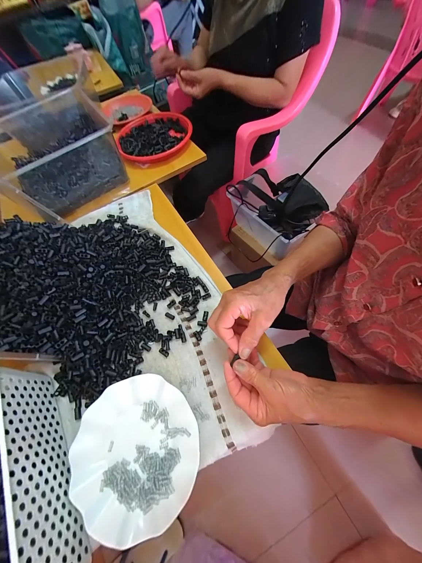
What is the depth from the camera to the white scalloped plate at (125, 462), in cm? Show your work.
Edges: (133, 376), (133, 546)
True size parallel to the image plane ≈ 25.0 cm
Size in pixels = 546 - 376 = 170 px
Focal length ≈ 210 px
Distance = focal length * true size / size in pixels = 210 * 25.0 / 170 = 30.9 cm
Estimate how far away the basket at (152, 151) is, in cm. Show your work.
Edges: (118, 147), (192, 128)
True size parallel to the image plane ≈ 25.1 cm
Size in pixels = sqrt((192 - 118)^2 + (147 - 128)^2) = 76 px
Distance = focal length * true size / size in pixels = 210 * 25.1 / 76 = 69.4 cm
